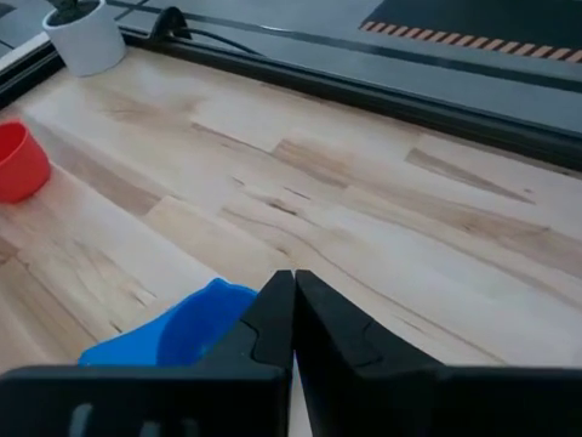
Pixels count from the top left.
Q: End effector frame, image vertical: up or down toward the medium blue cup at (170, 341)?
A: down
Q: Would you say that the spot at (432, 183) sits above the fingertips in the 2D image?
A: yes
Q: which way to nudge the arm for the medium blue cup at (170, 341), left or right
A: left
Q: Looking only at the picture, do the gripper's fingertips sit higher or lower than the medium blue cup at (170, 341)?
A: higher
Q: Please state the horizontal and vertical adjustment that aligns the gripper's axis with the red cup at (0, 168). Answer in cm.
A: 27.5 to the left / 3.3 down
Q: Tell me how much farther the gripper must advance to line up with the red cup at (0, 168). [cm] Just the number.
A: 29.3
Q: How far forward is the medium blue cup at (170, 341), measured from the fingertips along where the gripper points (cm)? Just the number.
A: 10.3
